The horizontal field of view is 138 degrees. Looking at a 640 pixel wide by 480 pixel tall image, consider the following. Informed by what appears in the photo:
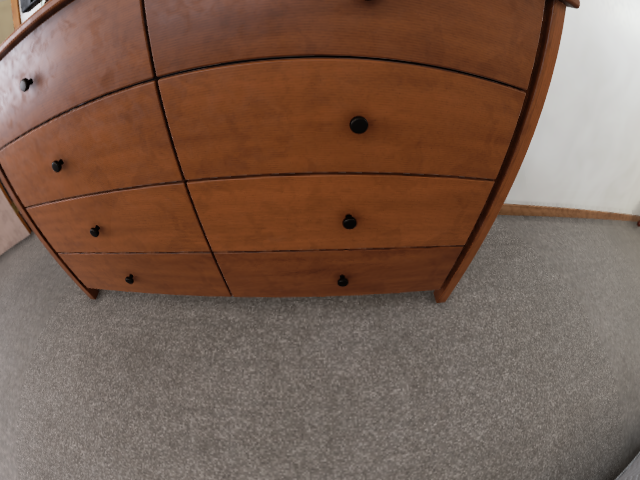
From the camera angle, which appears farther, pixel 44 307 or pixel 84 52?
pixel 44 307

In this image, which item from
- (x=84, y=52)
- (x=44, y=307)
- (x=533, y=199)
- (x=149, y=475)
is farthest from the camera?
(x=533, y=199)

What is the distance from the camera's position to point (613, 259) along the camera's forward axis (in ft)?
3.143

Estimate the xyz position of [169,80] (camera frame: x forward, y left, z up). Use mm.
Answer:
(327, 243, 257)

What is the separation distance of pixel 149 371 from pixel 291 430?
0.489 metres

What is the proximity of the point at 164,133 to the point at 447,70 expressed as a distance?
49.7 centimetres

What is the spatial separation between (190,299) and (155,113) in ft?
2.259

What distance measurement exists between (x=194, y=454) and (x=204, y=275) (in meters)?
0.526

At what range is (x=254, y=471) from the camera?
1.621 ft

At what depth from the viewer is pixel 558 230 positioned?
3.714 ft

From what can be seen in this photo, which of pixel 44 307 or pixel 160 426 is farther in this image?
pixel 44 307

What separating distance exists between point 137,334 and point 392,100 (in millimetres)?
1019

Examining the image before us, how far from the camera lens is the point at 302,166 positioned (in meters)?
0.467

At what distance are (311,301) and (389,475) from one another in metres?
0.603

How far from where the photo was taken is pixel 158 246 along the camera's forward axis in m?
0.604

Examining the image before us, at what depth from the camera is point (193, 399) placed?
0.623m

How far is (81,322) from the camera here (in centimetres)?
74.6

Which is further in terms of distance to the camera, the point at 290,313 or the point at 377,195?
the point at 290,313

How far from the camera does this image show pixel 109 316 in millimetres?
784

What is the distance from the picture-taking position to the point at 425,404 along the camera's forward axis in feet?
2.039

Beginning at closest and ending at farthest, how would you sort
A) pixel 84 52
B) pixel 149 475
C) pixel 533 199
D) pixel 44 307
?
1. pixel 84 52
2. pixel 149 475
3. pixel 44 307
4. pixel 533 199

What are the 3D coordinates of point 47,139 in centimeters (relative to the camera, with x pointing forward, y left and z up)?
(34.1, 61.5, 22.7)

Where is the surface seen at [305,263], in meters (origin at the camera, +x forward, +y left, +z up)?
(0.667, 0.036, -0.059)
